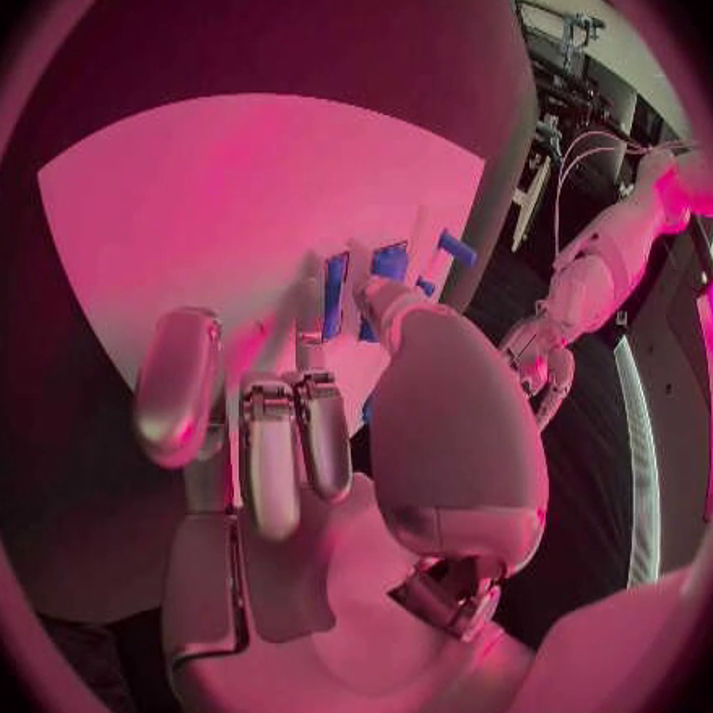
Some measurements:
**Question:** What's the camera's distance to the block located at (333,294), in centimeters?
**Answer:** 13.7

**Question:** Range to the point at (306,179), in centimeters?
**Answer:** 9.4

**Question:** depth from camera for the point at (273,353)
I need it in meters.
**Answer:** 0.141

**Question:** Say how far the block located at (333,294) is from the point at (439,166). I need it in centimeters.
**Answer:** 14.5

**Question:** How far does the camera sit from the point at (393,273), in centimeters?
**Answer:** 14.2

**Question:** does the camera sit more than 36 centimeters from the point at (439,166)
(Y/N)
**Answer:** N

